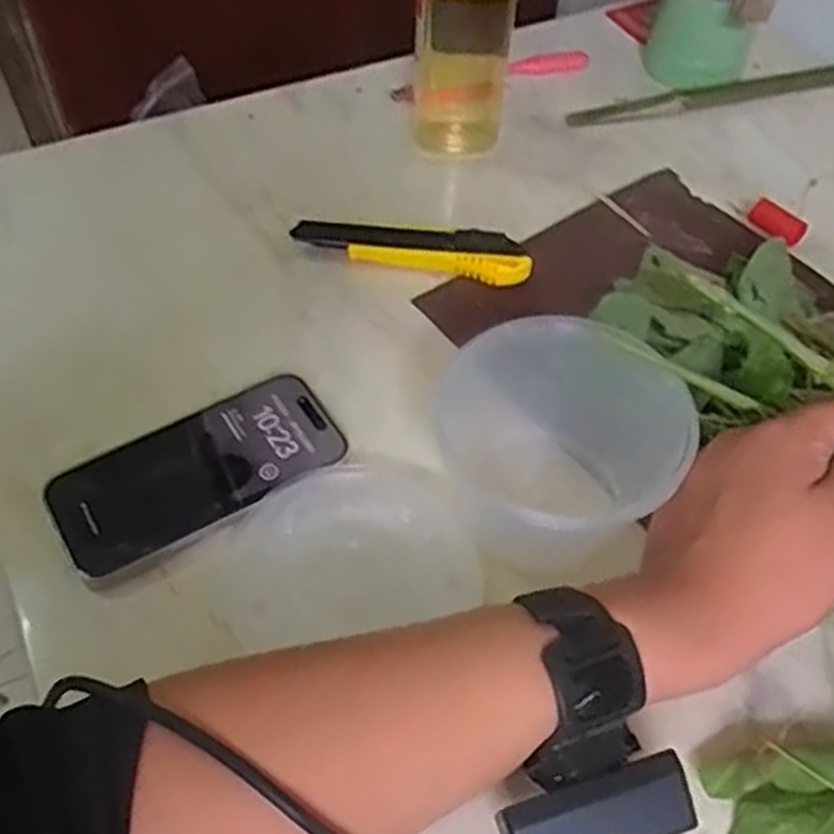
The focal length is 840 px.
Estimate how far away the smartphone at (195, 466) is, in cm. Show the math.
Opposite edges: (61, 541), (327, 409)
True size parallel to the image plane ≈ 15.1 cm
Apparent size = √((327 − 61)² + (541 − 409)²) = 297 px
Distance = focal length × true size ÷ apparent size = 840 × 15.1 ÷ 297 = 42.7 cm
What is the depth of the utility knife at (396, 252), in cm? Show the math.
Opposite edges: (293, 226), (533, 267)
True size parallel to the image plane ≈ 15.2 cm
Apparent size = √((533 − 293)² + (267 − 226)²) = 243 px
Distance = focal length × true size ÷ apparent size = 840 × 15.2 ÷ 243 = 52.5 cm
